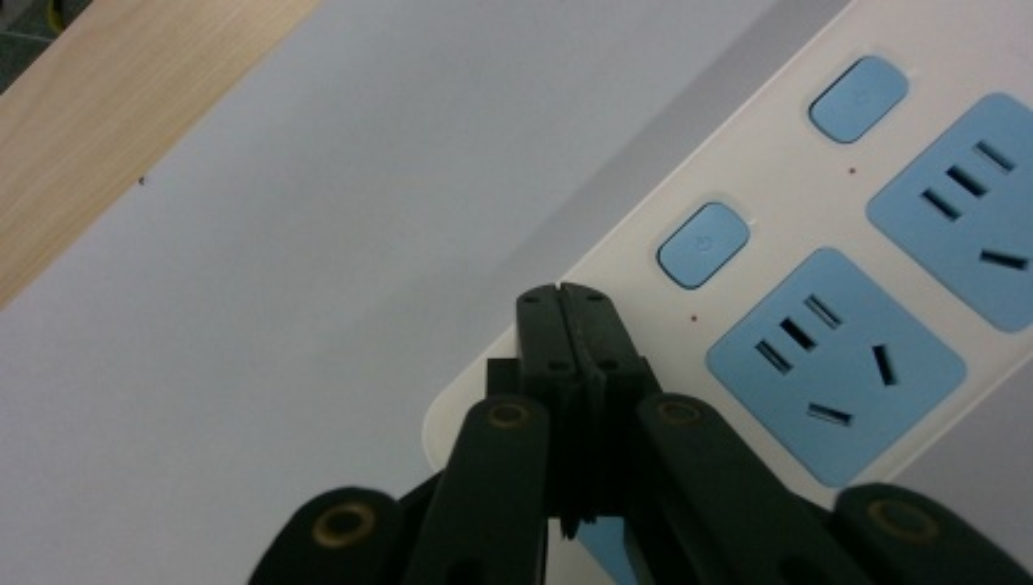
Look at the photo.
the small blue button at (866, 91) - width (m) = 0.011
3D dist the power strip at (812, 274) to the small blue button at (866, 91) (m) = 0.039
